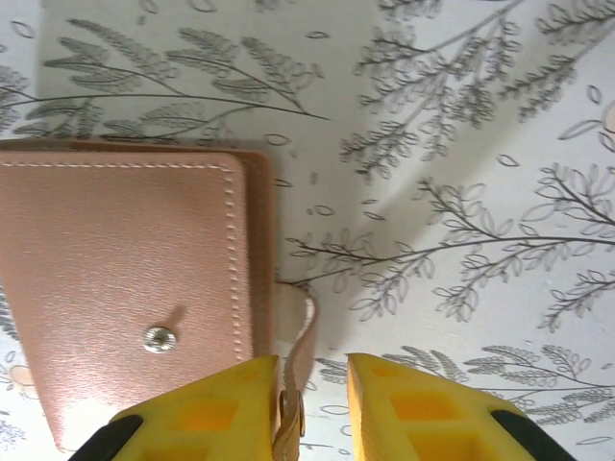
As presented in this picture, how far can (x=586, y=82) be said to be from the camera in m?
0.09

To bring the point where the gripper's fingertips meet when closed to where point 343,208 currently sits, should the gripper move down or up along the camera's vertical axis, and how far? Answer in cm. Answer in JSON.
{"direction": "up", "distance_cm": 4.2}

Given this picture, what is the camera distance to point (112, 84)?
0.325ft

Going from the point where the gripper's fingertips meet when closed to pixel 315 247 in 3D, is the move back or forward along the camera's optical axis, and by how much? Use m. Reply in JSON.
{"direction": "forward", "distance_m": 0.019}

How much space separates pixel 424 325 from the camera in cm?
11.9

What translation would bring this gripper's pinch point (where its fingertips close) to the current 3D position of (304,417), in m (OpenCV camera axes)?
(-0.003, 0.030, 0.037)

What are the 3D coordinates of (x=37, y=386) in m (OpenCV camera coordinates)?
(-0.087, 0.050, 0.118)

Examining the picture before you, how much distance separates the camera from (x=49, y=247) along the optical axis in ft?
0.32

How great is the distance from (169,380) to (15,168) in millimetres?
70

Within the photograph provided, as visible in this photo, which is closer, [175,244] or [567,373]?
[175,244]

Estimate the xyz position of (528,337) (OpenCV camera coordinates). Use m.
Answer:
(0.069, 0.034, 0.117)

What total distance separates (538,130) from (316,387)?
0.10m

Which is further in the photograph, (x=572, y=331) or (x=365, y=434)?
(x=572, y=331)

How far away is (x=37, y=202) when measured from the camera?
0.302 feet

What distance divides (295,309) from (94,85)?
86mm

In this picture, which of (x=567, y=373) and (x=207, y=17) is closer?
(x=207, y=17)

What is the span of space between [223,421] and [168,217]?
48mm

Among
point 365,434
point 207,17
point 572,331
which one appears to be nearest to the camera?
point 365,434

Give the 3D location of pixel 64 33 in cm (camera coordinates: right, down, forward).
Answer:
(-6.3, -5.1, 9.5)

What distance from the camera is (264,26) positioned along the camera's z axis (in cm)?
9.1

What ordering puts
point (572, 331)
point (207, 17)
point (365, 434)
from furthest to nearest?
point (572, 331), point (207, 17), point (365, 434)

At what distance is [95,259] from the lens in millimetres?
97

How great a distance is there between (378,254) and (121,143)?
79 mm

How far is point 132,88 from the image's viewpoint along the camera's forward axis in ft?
0.33

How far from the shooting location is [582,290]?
0.11 m

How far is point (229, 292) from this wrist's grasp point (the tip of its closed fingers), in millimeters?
30

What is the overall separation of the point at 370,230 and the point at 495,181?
36 mm
